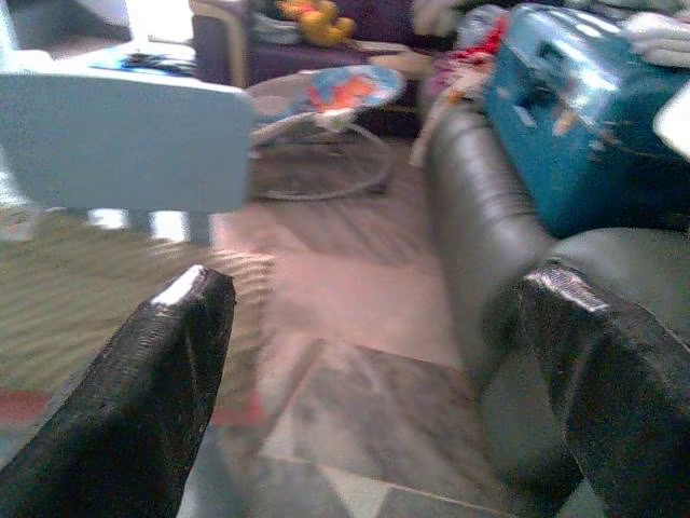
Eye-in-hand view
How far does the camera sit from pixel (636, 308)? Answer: 0.075 meters.
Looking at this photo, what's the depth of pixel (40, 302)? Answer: 0.585 meters.
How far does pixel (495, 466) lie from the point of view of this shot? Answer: 0.861 meters.
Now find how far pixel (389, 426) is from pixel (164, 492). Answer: 0.950 meters.
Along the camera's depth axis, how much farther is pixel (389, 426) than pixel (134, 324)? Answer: 0.881 meters.
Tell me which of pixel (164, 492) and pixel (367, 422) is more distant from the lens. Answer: Pixel (367, 422).
